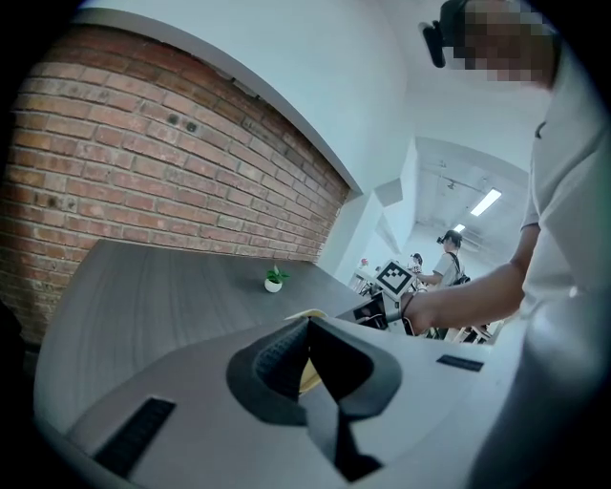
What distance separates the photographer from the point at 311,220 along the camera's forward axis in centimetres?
94.9

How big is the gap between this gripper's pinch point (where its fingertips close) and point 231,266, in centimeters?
53.1

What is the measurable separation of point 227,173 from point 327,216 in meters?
0.74

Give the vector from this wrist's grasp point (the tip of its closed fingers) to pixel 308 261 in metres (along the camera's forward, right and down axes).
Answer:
(1.010, 0.018, 0.069)

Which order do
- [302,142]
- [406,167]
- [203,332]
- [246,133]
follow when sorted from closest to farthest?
[203,332] < [246,133] < [302,142] < [406,167]

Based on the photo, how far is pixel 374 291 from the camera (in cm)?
27.1

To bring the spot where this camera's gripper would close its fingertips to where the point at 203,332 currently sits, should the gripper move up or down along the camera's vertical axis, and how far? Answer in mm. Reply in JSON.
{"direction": "down", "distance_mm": 128}

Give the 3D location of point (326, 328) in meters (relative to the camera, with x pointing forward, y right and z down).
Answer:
(0.085, 0.014, 0.053)

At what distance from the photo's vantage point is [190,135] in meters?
0.34

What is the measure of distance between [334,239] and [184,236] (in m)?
0.97

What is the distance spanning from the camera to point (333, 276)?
110.4 centimetres

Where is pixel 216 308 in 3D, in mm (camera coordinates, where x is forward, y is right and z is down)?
(313, -226, 160)

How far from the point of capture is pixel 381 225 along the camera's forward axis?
199.7 centimetres

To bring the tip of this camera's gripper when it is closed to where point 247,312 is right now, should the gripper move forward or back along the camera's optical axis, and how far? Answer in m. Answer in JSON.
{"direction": "forward", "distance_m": 0.248}

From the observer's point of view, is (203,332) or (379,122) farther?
(379,122)

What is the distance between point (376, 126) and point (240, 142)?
0.92 meters

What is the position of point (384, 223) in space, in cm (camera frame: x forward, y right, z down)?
(185.3, 109.6, -30.2)

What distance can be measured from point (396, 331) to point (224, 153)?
726 millimetres

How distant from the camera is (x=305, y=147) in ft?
2.21

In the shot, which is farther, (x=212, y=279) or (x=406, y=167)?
(x=406, y=167)

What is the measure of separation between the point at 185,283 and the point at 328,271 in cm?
96.4

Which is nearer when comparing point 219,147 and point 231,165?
point 219,147

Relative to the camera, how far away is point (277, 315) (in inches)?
15.76

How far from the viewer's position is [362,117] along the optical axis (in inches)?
25.81

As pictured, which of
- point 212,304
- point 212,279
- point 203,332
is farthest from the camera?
point 212,279

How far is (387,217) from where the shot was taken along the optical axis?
64.86 inches

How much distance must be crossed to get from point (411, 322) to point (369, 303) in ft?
0.29
